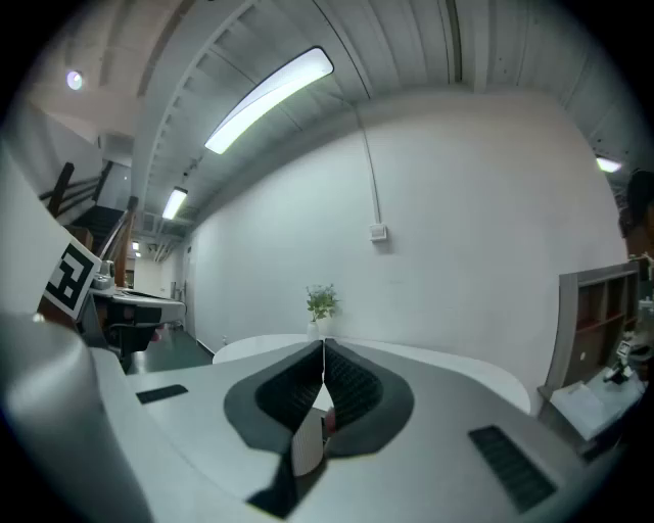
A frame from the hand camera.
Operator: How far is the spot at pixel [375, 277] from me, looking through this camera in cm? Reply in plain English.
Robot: 78.0 centimetres from the camera.
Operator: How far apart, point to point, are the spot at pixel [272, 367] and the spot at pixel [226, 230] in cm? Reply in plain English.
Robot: They're about 204.2 centimetres apart.
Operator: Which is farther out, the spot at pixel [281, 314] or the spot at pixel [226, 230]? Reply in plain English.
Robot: That's the spot at pixel [226, 230].
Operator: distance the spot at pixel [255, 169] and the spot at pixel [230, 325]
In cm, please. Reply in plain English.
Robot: Roughly 175.7 centimetres in a straight line.
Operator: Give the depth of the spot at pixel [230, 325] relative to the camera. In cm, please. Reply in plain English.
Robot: It's roughly 140.1 centimetres from the lens.
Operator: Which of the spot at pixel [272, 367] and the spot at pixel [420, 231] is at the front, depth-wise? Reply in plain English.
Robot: That's the spot at pixel [272, 367].
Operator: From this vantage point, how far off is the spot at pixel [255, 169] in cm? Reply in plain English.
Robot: The depth is 153.5 centimetres.
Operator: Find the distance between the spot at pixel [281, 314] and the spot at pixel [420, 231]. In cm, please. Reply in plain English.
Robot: About 102.1 centimetres, straight-line.
